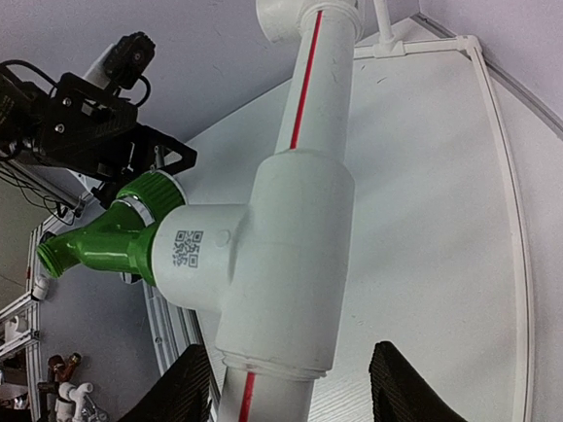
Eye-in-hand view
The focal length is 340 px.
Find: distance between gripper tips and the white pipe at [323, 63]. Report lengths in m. 0.11m
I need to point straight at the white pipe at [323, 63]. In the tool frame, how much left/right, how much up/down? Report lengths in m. right: 0.01m / up: 0.08m
